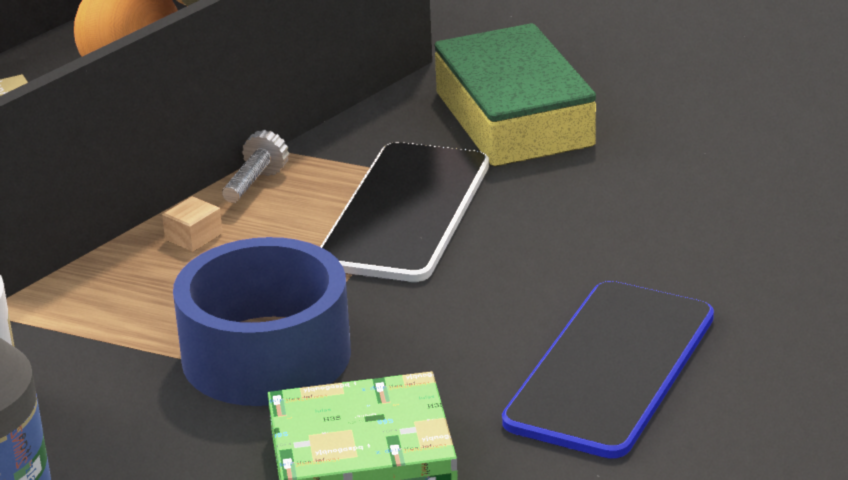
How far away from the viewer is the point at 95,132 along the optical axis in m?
1.24

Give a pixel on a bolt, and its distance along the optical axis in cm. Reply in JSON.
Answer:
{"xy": [259, 161], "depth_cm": 131.4}

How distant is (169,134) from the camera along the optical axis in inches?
50.56

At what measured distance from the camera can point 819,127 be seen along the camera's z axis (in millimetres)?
1359

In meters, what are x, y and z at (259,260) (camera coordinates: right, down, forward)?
(-0.092, 0.012, 1.179)

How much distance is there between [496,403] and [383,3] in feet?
1.23

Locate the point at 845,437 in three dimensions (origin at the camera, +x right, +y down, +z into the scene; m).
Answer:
(0.218, 0.102, 1.084)

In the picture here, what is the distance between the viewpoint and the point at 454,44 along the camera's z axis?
1395 millimetres

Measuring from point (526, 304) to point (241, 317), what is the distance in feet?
0.53

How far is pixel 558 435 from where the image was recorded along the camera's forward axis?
108.4 cm

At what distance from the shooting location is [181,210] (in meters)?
1.26

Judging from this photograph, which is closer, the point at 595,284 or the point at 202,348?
the point at 202,348

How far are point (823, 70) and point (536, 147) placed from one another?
22.7cm

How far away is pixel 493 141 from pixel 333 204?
11.0 centimetres

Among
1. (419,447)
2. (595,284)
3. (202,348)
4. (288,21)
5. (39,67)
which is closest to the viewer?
(419,447)

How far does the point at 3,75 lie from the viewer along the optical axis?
1.43m

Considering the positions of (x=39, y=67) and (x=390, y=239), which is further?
(x=39, y=67)

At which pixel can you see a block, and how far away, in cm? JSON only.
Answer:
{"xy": [192, 223], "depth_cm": 125.2}

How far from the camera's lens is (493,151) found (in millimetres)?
1326
